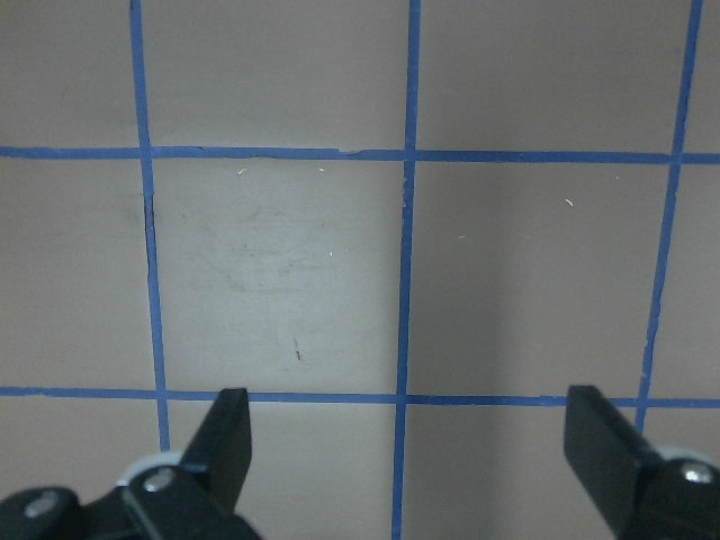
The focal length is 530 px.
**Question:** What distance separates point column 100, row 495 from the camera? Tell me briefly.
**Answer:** Somewhere near 55.3 cm.

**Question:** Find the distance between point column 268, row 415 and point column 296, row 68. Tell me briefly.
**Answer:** About 33.4 cm, straight-line.

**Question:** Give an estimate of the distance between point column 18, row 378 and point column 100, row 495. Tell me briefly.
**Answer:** It comes to 14.9 cm.

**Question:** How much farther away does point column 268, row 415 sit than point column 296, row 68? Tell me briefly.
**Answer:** Just about 7.2 cm.

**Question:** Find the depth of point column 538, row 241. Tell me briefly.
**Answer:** The camera is 49.2 cm from point column 538, row 241.

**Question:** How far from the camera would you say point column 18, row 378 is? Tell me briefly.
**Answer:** Looks like 52.5 cm.

